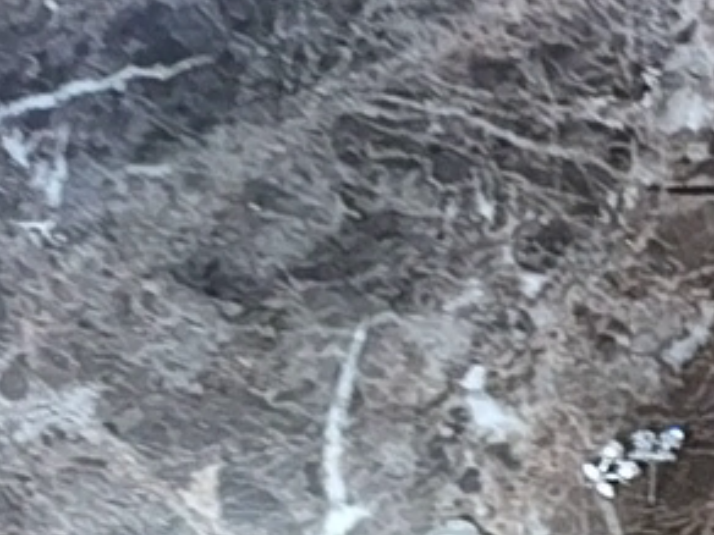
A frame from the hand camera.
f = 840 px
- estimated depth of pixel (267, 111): 227 mm
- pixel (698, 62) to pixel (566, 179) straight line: 41 mm
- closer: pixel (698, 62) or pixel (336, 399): pixel (698, 62)
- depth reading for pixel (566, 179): 185 mm
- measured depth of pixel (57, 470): 239 mm
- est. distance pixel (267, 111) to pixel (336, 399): 82 mm
